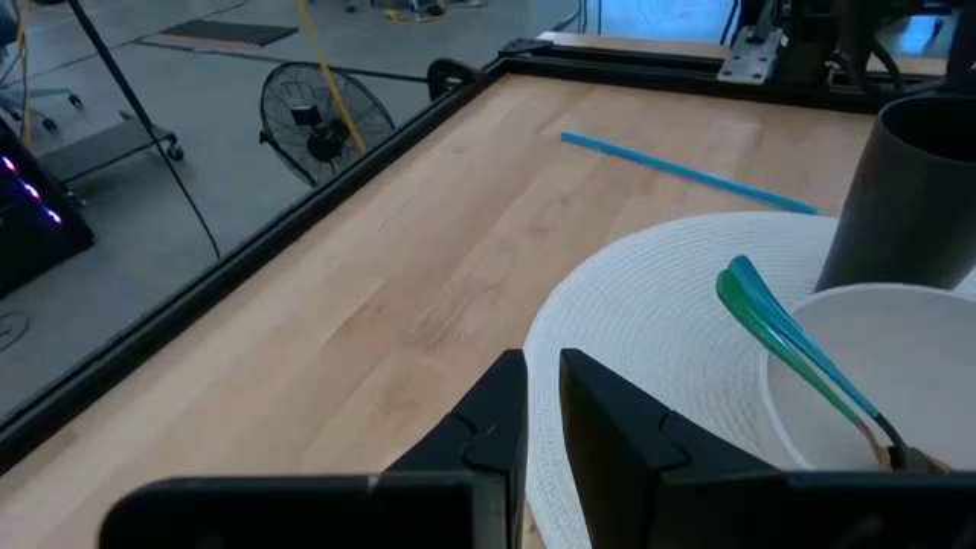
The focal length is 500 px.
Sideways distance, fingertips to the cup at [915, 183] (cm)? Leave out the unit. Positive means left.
-19.2
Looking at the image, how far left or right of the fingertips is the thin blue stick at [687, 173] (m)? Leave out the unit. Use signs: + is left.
-0.172
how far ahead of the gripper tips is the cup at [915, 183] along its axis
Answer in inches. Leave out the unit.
5.5
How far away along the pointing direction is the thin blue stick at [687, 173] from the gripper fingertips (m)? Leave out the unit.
0.376
